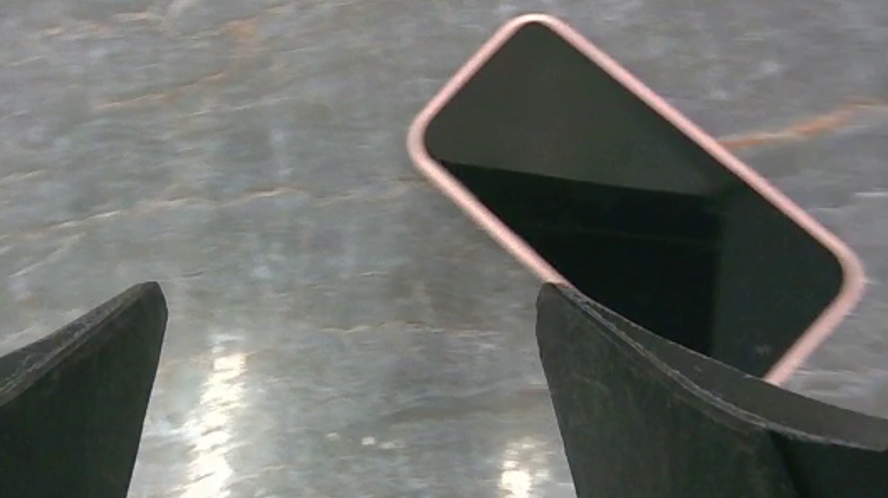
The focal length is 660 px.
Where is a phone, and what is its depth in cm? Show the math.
Location: (568, 158)
Opposite edges: (457, 72), (808, 353)
Span in the image = √((808 − 457)² + (353 − 72)²) = 450 px
Physical span ≈ 15.4 cm
Distance = focal length × physical span ÷ span in the image = 660 × 15.4 ÷ 450 = 22.6 cm
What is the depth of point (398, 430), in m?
0.24
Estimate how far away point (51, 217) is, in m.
0.28
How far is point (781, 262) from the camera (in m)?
0.22
